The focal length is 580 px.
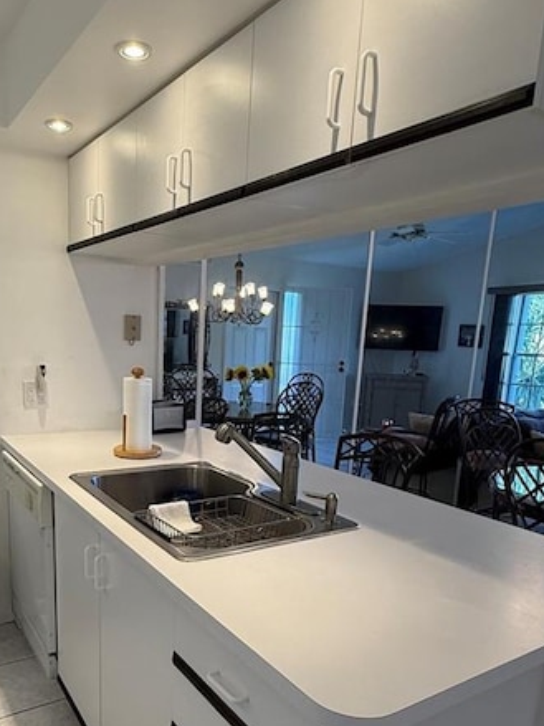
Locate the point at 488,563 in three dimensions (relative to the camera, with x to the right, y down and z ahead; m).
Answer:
(0.49, 0.47, 1.34)

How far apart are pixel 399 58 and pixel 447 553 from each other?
1042 millimetres

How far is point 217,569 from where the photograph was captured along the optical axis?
1.16 m

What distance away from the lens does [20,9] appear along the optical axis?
6.82 feet

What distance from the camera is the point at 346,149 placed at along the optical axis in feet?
4.31

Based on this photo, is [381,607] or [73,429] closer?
[381,607]

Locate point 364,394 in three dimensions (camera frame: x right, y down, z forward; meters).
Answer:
(0.87, 0.37, 5.86)

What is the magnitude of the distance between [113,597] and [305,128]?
4.08ft

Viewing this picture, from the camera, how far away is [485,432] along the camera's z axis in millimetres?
4247

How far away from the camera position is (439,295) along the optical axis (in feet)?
20.7

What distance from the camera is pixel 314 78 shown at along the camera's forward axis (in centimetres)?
139

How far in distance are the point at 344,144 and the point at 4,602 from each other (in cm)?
243

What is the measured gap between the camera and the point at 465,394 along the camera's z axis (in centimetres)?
608

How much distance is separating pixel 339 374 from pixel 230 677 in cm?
492

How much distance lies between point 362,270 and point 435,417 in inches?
59.4

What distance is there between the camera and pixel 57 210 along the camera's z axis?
8.65 ft

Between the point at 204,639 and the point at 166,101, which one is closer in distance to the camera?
the point at 204,639

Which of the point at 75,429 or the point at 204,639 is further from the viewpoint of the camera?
the point at 75,429

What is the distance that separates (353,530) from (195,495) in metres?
0.78

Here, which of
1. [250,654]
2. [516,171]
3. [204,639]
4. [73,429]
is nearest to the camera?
[250,654]

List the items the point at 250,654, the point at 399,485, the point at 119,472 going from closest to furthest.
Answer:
the point at 250,654 < the point at 119,472 < the point at 399,485

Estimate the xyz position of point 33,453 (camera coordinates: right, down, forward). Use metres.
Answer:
(-0.96, 0.37, 2.19)

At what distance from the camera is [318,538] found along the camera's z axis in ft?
4.70
